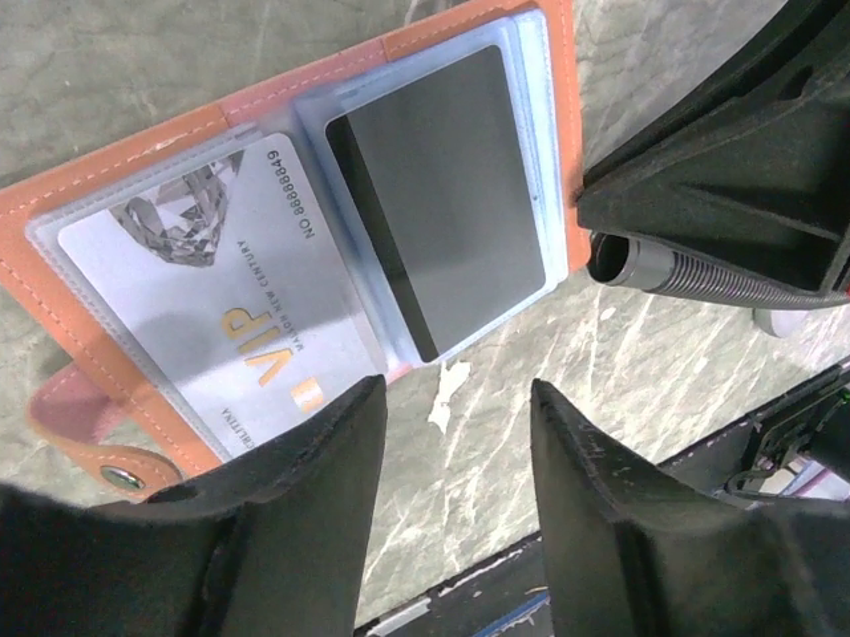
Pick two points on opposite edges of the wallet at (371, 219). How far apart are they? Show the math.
Real span ≈ 15.8 cm
Opposite edges: (63, 347), (580, 133)
Span in the image = √((580 − 63)² + (347 − 133)²) = 560 px
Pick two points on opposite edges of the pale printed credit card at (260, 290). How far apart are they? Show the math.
Real span ≈ 5.3 cm
Opposite edges: (141, 345), (339, 254)
Span in the image = √((339 − 141)² + (345 − 254)²) = 218 px
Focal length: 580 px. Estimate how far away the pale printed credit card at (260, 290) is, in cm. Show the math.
Depth = focal length × real span / span in the image = 580 × 5.3 / 218 = 14.1 cm
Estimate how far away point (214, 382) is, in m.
0.15
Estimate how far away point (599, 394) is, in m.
0.29
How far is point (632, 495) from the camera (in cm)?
7.6
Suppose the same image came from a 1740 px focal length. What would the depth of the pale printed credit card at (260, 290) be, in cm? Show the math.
Depth = focal length × real span / span in the image = 1740 × 5.3 / 218 = 42.3 cm
